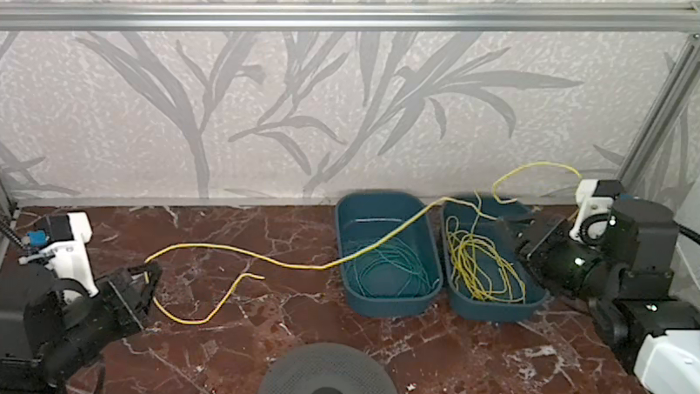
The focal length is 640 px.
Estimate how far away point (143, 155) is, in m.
1.199
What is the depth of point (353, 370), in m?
0.932
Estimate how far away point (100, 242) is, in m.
1.187
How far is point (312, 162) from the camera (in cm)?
121.6
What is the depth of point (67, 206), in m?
1.240
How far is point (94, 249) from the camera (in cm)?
117.4
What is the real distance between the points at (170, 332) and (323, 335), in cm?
25.2
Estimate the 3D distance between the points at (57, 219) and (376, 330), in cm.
58.0
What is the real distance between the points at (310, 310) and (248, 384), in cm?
17.6
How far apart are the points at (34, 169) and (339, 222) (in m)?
0.590
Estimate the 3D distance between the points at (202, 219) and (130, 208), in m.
0.146
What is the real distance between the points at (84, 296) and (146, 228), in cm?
56.3
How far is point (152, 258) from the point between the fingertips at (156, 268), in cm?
1.3
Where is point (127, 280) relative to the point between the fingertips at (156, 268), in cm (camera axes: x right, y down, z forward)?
-1.2, 1.1, -9.1
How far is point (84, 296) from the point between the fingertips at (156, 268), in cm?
10.7
